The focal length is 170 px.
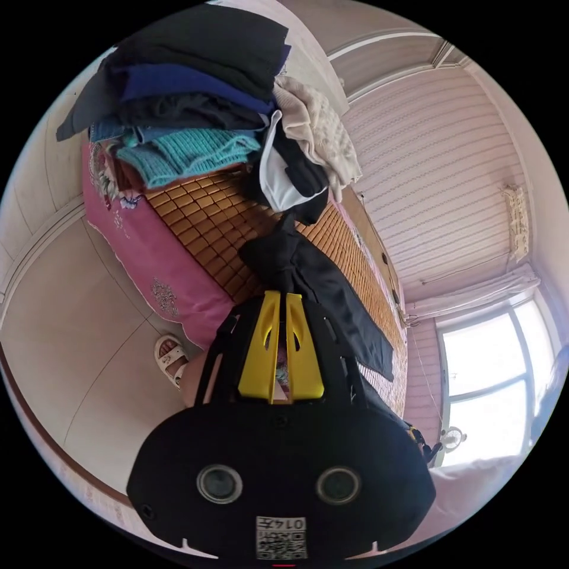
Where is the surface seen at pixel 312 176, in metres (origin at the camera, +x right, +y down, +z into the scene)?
(0.053, -0.244, 0.308)

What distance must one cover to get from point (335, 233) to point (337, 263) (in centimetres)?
18.2

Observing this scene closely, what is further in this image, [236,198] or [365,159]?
[365,159]

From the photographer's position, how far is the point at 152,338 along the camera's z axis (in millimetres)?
541

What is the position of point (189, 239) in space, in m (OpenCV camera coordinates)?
(-0.181, -0.093, 0.268)

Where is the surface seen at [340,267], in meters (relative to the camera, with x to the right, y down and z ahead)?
(0.222, -0.098, 0.676)

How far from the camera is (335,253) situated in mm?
677

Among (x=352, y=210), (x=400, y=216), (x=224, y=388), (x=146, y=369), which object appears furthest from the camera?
(x=400, y=216)

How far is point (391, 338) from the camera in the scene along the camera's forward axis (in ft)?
3.393

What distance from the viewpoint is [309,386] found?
0.063m

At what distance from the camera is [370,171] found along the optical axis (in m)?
1.495

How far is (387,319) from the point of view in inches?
41.50

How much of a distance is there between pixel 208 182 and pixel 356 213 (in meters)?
1.323

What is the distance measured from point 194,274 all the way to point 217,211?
15.4cm

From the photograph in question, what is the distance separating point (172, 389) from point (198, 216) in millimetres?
690

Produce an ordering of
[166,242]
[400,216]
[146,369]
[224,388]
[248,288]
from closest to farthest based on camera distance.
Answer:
[224,388] < [166,242] < [248,288] < [146,369] < [400,216]

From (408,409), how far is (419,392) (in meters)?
0.242

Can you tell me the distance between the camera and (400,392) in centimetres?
100.1

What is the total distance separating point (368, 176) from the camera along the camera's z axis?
1540 millimetres

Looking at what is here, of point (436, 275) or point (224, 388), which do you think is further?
point (436, 275)

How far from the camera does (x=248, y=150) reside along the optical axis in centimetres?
26.0

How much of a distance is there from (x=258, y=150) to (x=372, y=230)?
1690 millimetres

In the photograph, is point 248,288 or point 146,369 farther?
point 146,369
